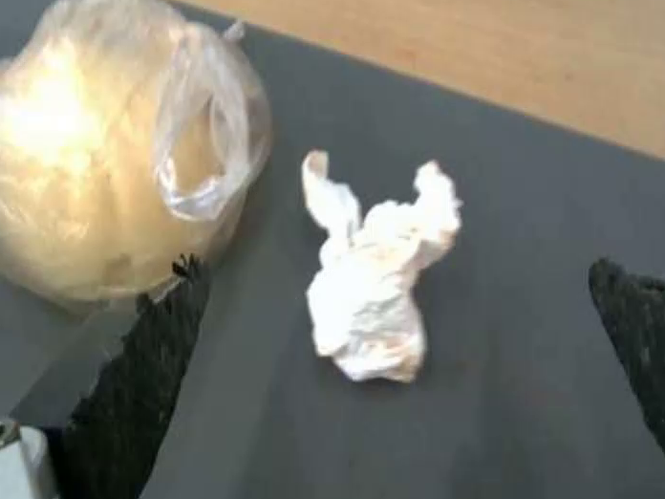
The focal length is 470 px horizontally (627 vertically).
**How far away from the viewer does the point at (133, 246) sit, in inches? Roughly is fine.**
6

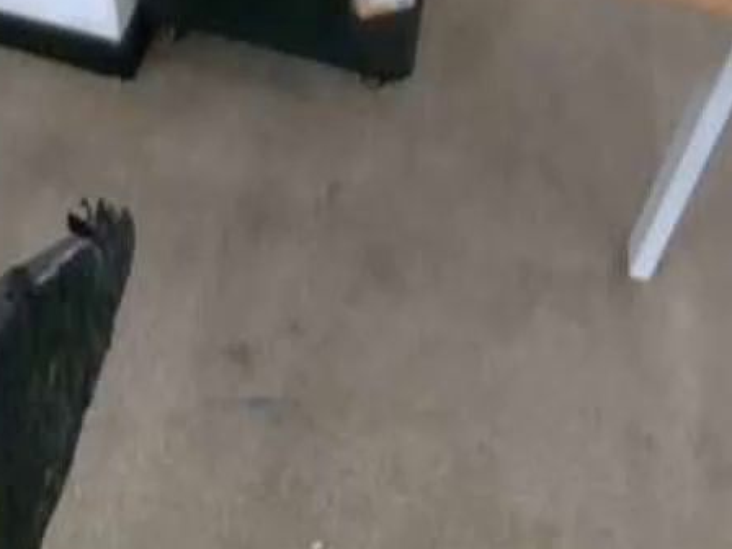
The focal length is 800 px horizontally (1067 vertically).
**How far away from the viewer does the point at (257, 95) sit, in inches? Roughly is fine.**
50

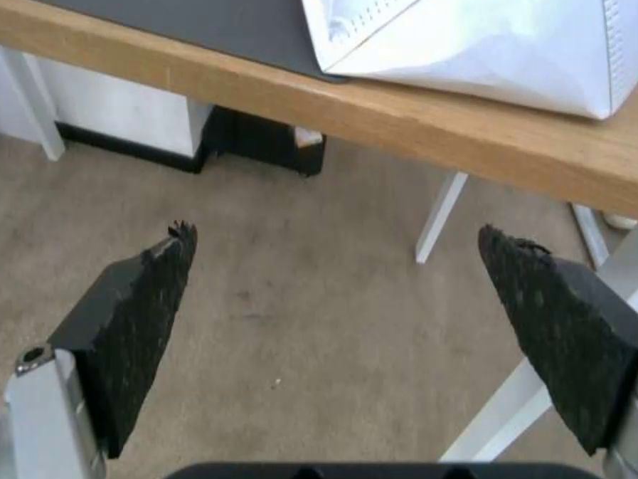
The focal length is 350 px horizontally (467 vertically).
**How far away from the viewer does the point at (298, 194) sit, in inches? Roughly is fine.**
50

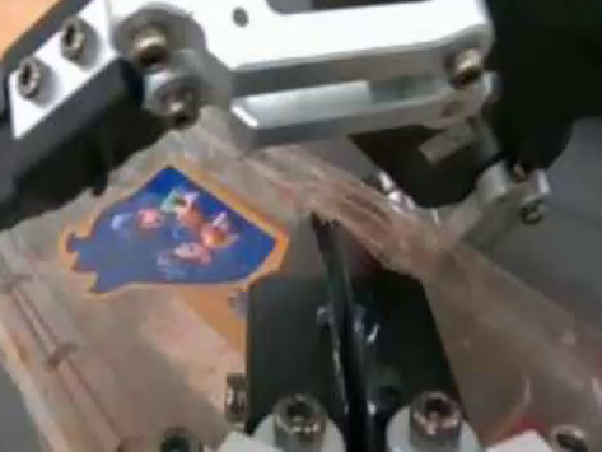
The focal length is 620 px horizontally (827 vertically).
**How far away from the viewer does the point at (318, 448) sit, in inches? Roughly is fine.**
4

